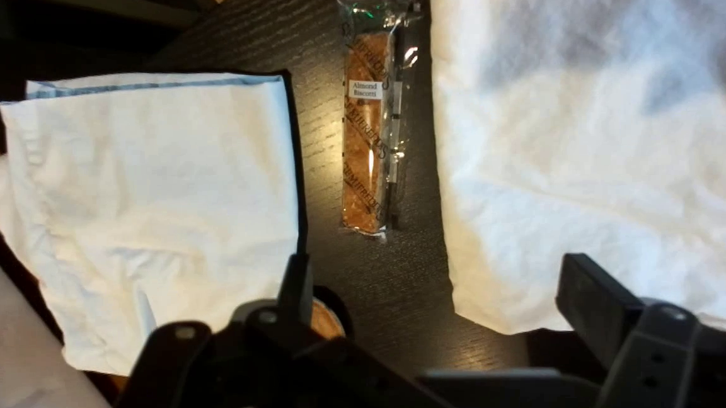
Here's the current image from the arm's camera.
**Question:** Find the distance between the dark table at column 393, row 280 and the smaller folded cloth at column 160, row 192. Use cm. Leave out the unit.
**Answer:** 18.9

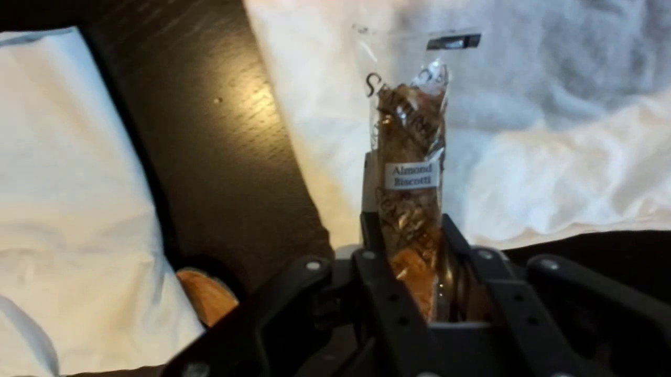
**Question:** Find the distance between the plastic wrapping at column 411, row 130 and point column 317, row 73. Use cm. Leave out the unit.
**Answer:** 7.9

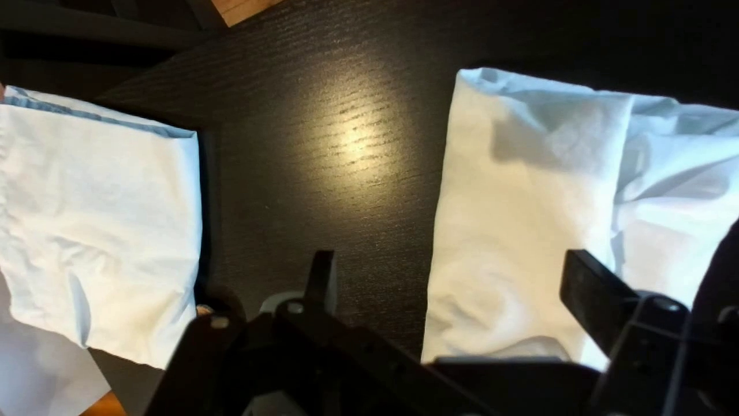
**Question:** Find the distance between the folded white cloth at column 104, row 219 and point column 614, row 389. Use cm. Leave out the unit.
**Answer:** 42.5

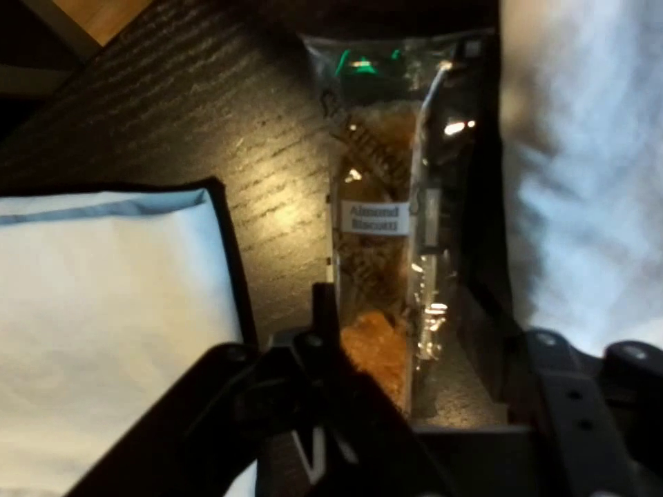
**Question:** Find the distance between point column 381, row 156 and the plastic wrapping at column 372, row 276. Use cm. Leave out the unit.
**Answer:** 3.8

